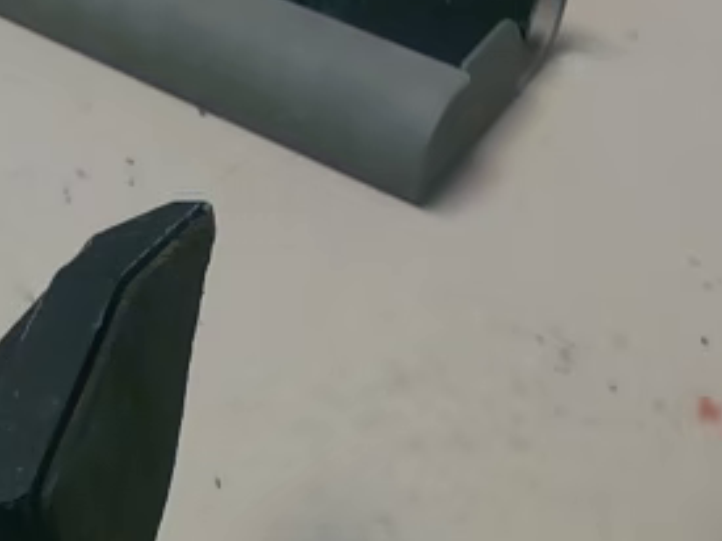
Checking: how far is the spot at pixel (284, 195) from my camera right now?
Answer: About 236 millimetres.
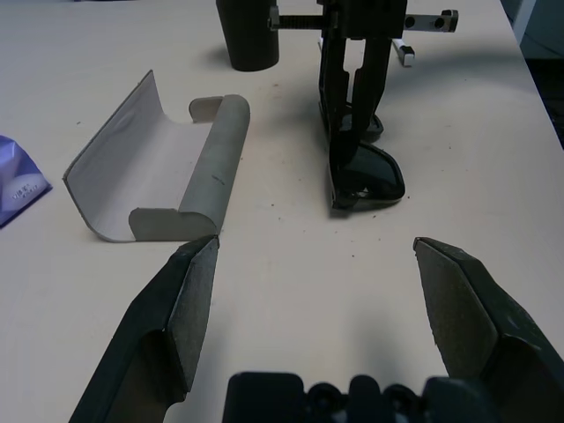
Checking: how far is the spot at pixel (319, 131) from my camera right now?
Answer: About 296 millimetres.
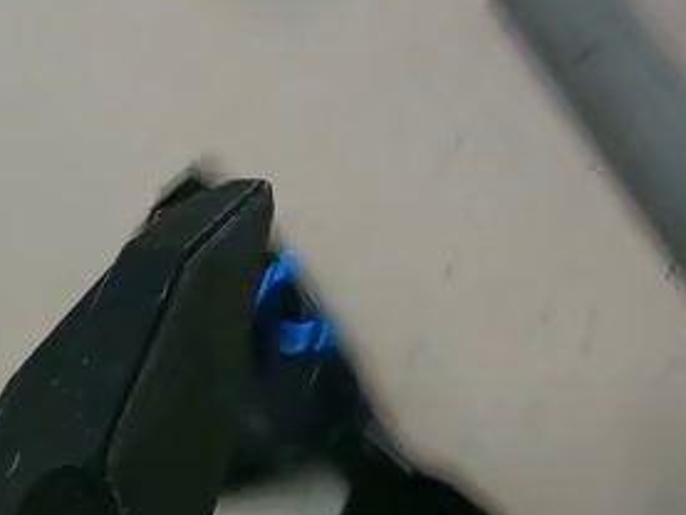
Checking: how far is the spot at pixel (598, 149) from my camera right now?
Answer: About 251 millimetres.
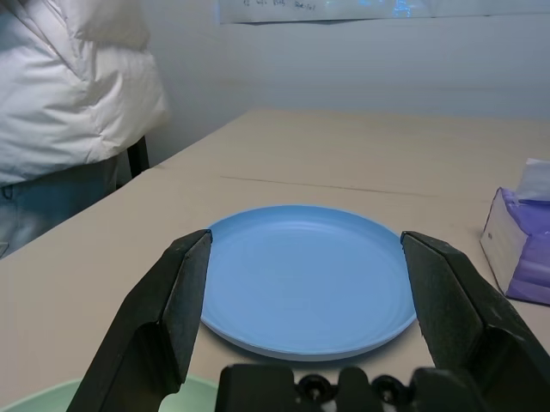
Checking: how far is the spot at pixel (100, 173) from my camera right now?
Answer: About 619 millimetres.
